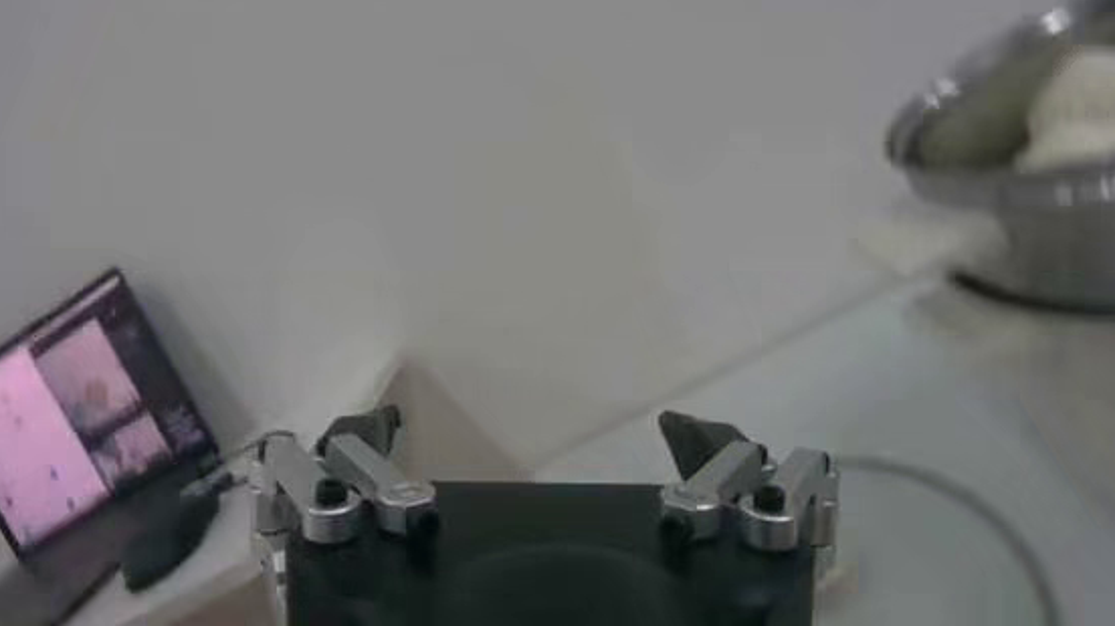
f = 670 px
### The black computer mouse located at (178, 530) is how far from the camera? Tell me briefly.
Around 52.3 cm.

